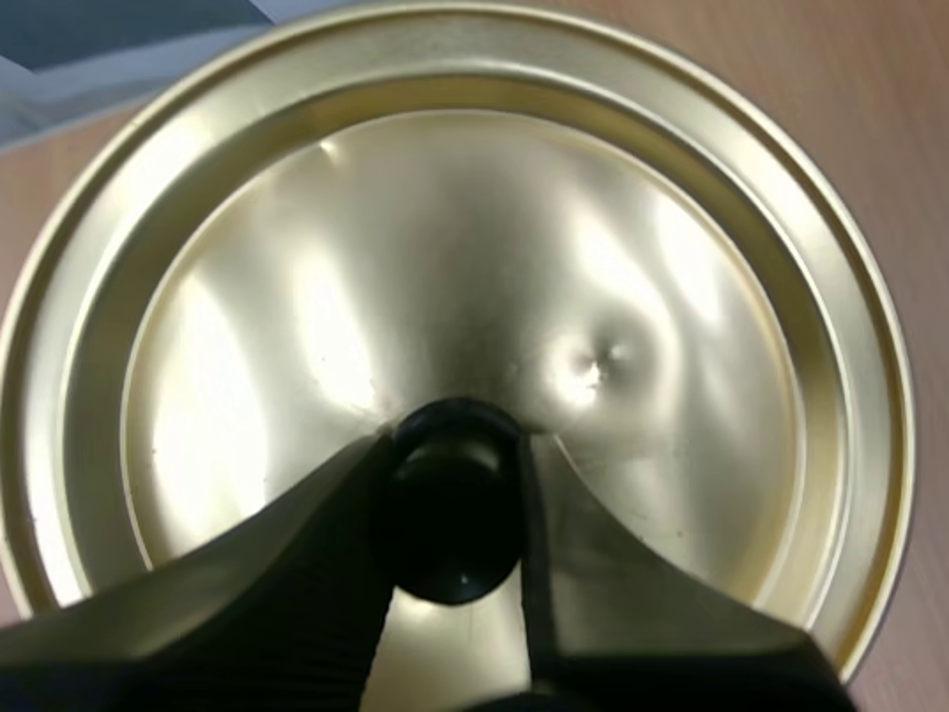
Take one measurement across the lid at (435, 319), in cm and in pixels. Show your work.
Physical size ≈ 18.4 cm
Opposite edges: (18, 286), (906, 357)
Apparent size = √((906 - 18)² + (357 - 286)²) = 891 px
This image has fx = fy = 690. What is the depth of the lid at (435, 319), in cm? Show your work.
Distance = focal length · physical size / apparent size = 690 · 18.4 / 891 = 14.2 cm
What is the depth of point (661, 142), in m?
0.150
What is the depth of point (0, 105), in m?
0.432
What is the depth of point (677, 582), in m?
0.067
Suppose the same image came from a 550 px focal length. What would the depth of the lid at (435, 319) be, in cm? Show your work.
Distance = focal length · physical size / apparent size = 550 · 18.4 / 891 = 11.4 cm
